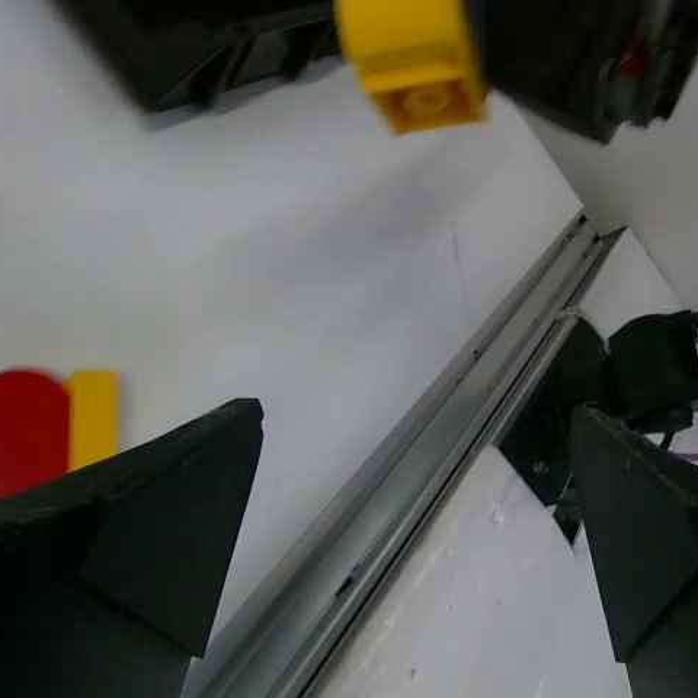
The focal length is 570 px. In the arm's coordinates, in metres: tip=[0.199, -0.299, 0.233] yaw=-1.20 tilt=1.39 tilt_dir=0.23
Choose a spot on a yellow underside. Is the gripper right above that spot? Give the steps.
Yellow underside: at (410, 61)
Where the gripper would land: (177, 524)
Offset right in the picture ~ -0.024 m (as if seen from straight overhead; perspective puts the point's pixel right of the landing spot)
Offset up in the picture ~ 0.088 m
Picture right, in the arm's axes = (cos(yaw), sin(yaw)) = (cos(-1.20), sin(-1.20)) = (0.362, -0.932)
Picture up, in the arm's axes = (-sin(yaw), cos(yaw)) = (0.932, 0.362)
Move = offset right * picture right + offset up * picture up = -0.024 * (0.362, -0.932) + 0.088 * (0.932, 0.362) = (0.073, 0.054) m
Goal = tip + move = (0.199, -0.299) + (0.073, 0.054) = (0.272, -0.245) m
Length of the move = sqrt(0.073**2 + 0.054**2) = 0.091 m
Lined up (within 0.02 m)? 0.091 >= 0.02, so no
